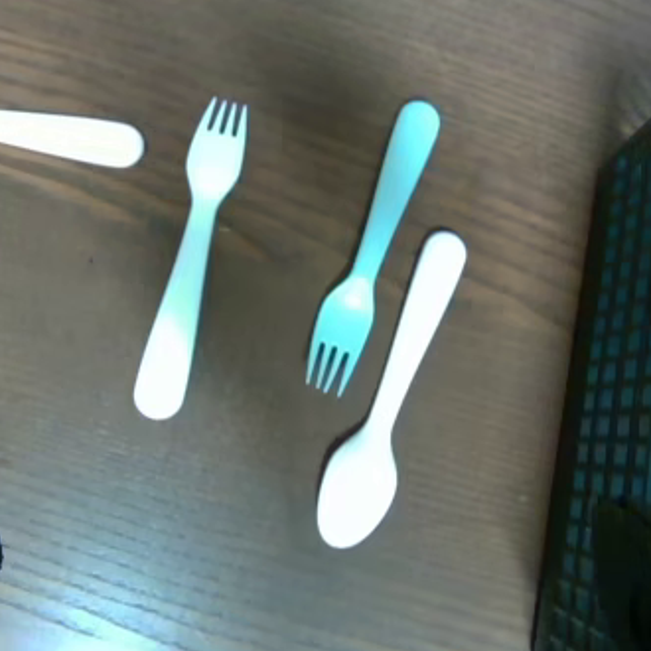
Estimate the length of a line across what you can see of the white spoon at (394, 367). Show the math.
Real size ≈ 15.7 cm
Edge pixels: (340, 547), (435, 233)
Size in pixels = √((435 − 340)² + (547 − 233)²) = 328 px
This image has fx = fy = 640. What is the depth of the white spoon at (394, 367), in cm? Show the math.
Depth = focal length × real size / size in pixels = 640 × 15.7 / 328 = 30.6 cm
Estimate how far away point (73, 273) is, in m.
0.299
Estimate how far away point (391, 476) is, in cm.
29.5
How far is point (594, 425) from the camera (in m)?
0.284
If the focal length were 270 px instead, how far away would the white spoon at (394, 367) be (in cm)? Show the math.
Depth = focal length × real size / size in pixels = 270 × 15.7 / 328 = 12.9 cm
